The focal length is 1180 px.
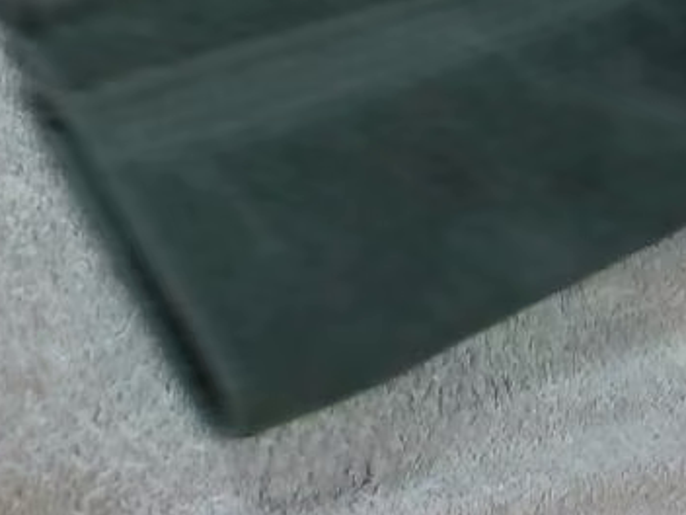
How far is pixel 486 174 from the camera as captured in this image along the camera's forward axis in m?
0.412

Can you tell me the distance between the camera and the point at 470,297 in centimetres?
40.3

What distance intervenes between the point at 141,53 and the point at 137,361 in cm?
9.6

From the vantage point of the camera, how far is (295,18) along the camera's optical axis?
40.3cm

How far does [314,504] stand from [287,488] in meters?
0.010

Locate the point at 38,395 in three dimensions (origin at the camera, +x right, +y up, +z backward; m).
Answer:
(-0.087, -0.040, -0.352)

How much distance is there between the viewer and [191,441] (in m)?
0.364

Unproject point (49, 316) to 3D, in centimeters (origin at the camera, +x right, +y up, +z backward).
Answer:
(-8.5, -1.8, -35.8)

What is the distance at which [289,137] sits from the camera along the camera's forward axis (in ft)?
1.278

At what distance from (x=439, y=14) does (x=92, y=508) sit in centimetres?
20.3

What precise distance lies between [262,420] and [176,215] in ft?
0.224

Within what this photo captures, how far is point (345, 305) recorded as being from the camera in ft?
1.265

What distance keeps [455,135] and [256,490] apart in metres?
0.138

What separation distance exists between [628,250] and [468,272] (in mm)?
68

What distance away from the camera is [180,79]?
383 mm

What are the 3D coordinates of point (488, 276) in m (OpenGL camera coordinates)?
(0.050, -0.006, -0.407)

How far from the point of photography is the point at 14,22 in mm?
372

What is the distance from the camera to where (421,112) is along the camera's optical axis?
16.07 inches
